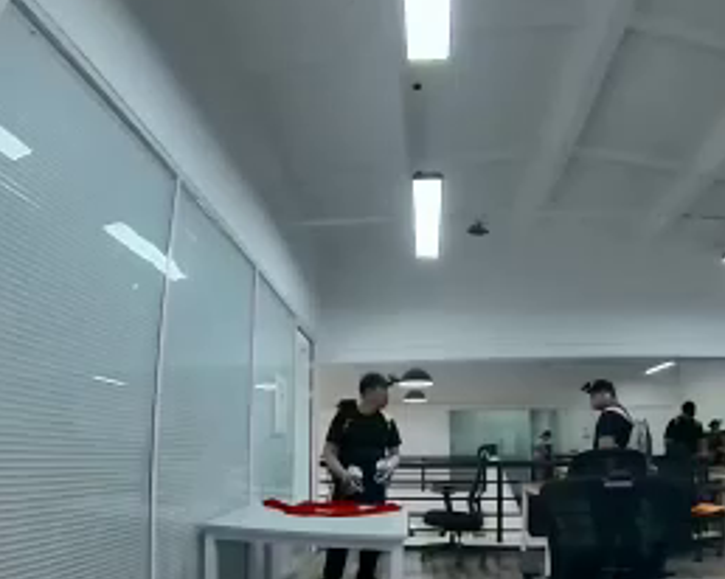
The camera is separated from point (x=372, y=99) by 3.2 m.
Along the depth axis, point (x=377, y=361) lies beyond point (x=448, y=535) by 1.0 m.
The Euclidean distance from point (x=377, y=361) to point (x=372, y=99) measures 2.8 m.
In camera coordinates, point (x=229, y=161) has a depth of 2.6 m.
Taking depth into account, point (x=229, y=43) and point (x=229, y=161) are 0.8 m apart.
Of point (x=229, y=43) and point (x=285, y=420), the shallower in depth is point (x=229, y=43).
